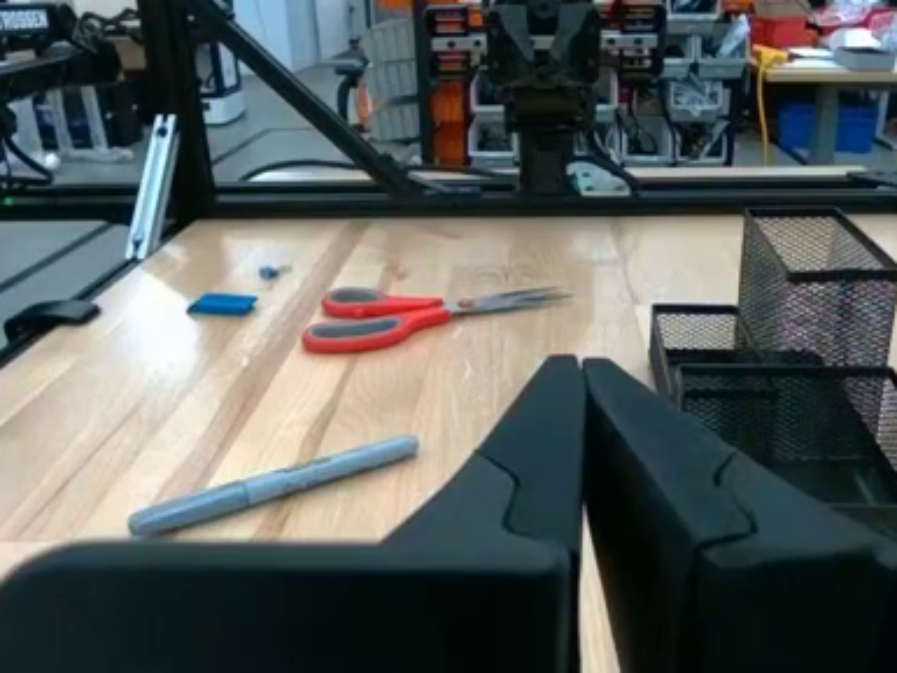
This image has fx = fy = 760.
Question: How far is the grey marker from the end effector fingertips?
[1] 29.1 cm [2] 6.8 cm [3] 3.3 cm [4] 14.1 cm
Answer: [1]

